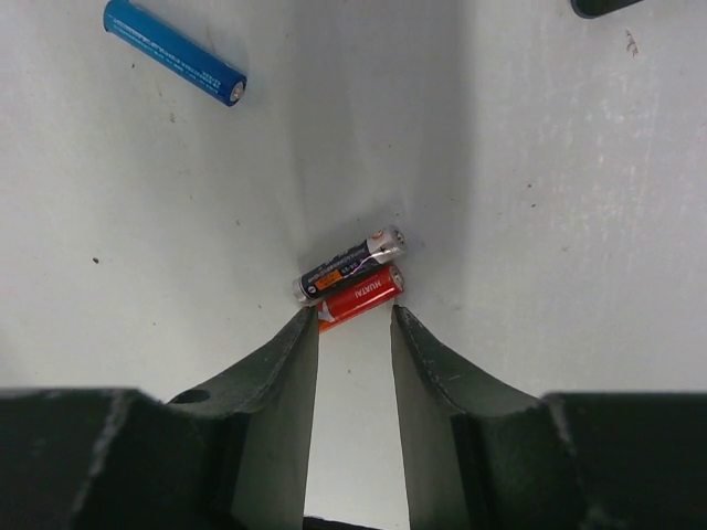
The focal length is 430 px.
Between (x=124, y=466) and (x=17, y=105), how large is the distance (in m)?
0.177

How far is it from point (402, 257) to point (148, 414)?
0.113m

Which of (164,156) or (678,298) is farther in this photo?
(164,156)

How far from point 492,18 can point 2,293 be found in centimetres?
23.8

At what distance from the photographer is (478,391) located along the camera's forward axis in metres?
0.078

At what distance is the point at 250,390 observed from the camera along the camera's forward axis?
0.262ft

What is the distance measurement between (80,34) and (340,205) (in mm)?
100

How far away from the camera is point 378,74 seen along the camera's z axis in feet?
0.395

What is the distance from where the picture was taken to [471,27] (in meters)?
0.110

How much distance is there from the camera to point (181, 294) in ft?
0.577

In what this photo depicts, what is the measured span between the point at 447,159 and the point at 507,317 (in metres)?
0.057

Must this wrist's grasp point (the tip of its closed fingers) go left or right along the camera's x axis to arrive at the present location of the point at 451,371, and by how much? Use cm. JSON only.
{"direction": "right", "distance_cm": 2.0}

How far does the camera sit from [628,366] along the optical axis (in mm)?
141

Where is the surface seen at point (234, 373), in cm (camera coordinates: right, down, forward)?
(-2.6, 2.2, 8.9)

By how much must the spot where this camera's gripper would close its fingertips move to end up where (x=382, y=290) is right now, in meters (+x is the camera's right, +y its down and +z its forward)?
(0.009, -0.009, -0.009)

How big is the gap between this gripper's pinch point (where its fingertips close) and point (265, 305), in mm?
39

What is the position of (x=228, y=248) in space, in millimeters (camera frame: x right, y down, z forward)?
(-48, -7, 160)

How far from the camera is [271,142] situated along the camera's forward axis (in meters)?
0.137

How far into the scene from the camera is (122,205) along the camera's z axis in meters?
0.163

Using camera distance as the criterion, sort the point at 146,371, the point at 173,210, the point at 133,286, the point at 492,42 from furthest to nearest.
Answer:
1. the point at 146,371
2. the point at 133,286
3. the point at 173,210
4. the point at 492,42

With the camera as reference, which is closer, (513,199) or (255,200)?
(513,199)

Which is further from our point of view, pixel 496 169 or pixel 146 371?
pixel 146 371

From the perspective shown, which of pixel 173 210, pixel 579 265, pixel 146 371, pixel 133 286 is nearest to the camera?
pixel 579 265

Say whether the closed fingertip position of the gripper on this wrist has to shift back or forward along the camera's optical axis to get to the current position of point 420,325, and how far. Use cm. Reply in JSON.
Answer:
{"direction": "back", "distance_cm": 2.6}

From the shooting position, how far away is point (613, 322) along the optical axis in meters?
0.136

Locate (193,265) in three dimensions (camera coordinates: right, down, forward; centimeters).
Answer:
(-6.4, -0.1, 16.8)

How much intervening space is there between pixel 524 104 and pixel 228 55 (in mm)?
87
